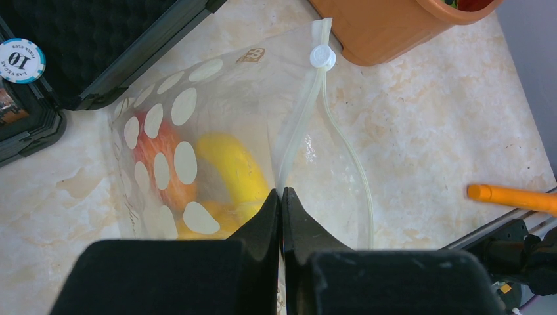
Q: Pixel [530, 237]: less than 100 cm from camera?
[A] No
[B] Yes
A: [B] Yes
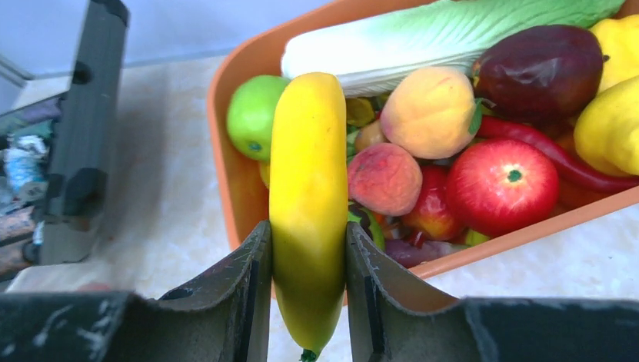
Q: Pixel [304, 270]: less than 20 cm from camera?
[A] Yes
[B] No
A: [A] Yes
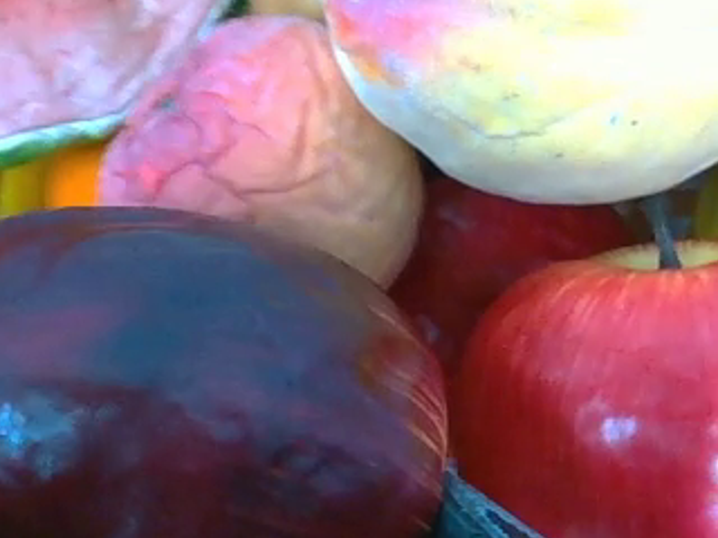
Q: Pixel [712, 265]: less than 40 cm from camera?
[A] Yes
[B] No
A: [A] Yes
